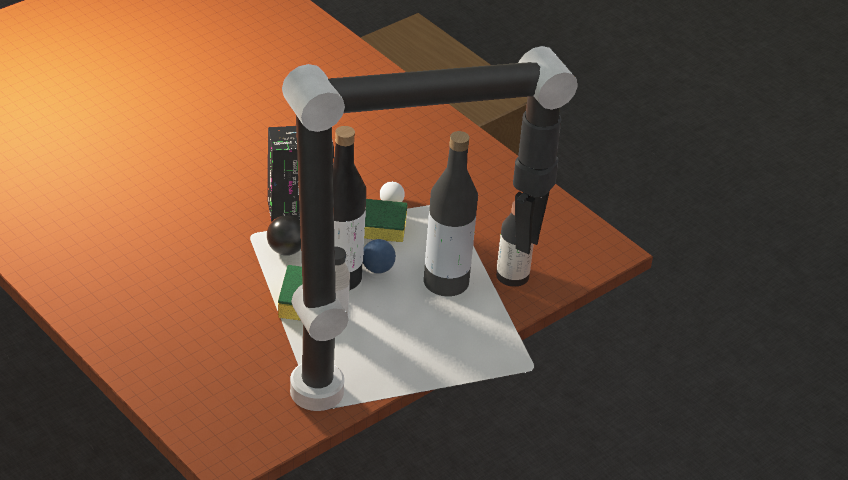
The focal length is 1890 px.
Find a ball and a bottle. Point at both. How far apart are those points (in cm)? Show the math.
Ball: pixel (378, 256), depth ≈ 308.8 cm
Bottle: pixel (451, 224), depth ≈ 299.3 cm
Offset across the image ≈ 12.9 cm
Depth offset = 308.8 - 299.3 = 9.5 cm
Straight-line distance = sqrt(offset across the image^2 + depth offset^2) = sqrt(12.9^2 + 9.5^2) = 16.0 cm
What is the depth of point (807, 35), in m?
5.420
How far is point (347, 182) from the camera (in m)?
2.956
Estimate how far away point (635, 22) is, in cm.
541.6
